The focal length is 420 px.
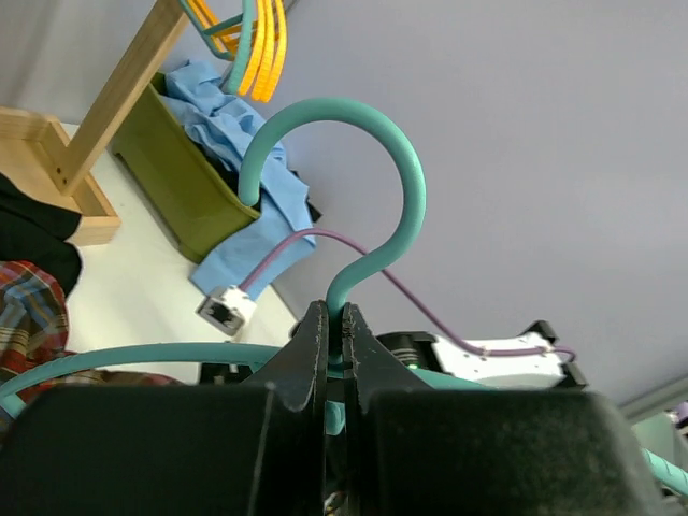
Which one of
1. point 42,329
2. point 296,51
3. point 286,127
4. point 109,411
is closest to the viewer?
point 109,411

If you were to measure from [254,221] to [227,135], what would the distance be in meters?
0.15

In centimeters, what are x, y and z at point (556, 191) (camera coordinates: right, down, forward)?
(36.3, -12.1, 71.7)

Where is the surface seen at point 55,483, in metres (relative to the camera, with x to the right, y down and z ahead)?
(-0.020, 0.016, 0.029)

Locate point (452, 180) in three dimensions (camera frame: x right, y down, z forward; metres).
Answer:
(0.201, -0.154, 0.789)

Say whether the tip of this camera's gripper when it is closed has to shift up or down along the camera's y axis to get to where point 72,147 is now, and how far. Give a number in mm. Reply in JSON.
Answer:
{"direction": "up", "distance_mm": 196}

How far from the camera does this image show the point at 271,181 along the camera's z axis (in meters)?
0.72

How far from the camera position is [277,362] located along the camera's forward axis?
0.306 ft

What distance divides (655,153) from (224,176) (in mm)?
699

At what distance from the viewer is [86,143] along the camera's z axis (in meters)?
0.62

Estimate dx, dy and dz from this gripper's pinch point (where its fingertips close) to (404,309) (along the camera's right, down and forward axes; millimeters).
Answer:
(125, 78, 722)

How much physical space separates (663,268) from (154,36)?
0.83m

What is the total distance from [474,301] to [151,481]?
82.5 centimetres

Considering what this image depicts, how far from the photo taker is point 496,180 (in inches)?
29.75

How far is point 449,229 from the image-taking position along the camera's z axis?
0.81 metres

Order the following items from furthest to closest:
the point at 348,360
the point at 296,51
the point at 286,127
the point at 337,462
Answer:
the point at 296,51 → the point at 337,462 → the point at 286,127 → the point at 348,360

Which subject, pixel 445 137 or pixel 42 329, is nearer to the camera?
pixel 42 329

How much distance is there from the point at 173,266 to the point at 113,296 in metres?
0.14

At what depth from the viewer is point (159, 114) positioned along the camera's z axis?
0.74 m

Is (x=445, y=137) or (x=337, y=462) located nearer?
(x=337, y=462)

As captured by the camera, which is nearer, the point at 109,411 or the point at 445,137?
the point at 109,411

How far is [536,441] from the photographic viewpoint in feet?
0.10

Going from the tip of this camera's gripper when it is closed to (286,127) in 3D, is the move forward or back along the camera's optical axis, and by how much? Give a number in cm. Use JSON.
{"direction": "back", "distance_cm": 3.0}

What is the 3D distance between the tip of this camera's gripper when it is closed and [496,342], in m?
0.39

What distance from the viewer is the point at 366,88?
83.2 cm

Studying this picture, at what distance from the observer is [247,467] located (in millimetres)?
37

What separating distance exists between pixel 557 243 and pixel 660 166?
0.620 feet
